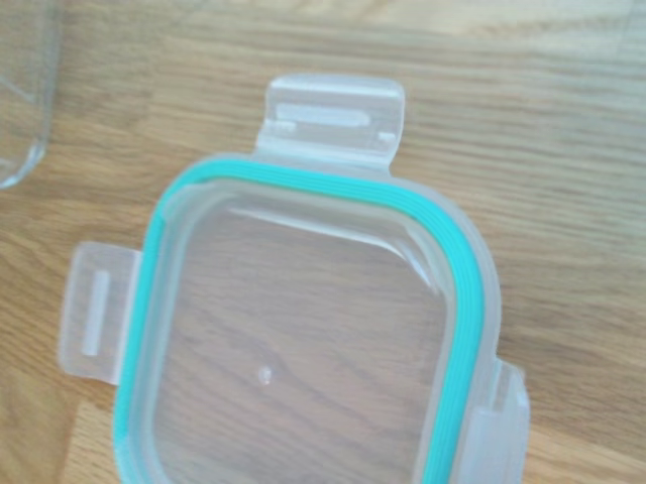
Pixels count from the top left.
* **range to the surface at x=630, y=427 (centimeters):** 16.2
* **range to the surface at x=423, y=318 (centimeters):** 18.2
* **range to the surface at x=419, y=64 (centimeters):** 18.4
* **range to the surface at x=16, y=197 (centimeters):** 24.5
